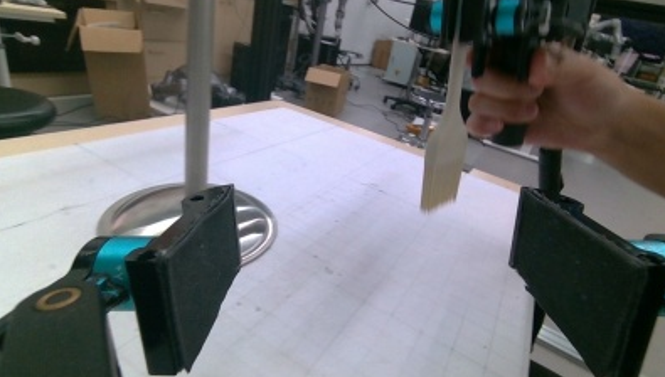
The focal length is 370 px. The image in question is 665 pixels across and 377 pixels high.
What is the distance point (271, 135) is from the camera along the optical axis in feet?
1.918

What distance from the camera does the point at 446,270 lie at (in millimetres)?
344

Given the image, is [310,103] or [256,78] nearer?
[256,78]

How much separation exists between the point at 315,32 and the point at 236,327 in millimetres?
3540

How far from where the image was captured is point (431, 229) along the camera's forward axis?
40.9 cm

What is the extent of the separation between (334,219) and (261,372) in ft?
0.634

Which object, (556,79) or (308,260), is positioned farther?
(308,260)

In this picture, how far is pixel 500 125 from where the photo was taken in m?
0.260

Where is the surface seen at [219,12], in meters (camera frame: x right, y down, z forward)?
(-0.908, -1.422, 2.956)

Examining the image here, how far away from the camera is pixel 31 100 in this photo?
1.041m

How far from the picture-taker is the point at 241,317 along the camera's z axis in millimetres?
249

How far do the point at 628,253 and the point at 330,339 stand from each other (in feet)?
0.692

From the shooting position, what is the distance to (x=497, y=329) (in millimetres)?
286

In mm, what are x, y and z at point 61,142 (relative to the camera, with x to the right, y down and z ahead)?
(-314, -54, 428)

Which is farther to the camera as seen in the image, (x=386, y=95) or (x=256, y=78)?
(x=386, y=95)

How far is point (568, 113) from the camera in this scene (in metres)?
0.263

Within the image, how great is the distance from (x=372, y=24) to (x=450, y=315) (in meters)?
4.380

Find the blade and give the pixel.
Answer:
(445, 160)
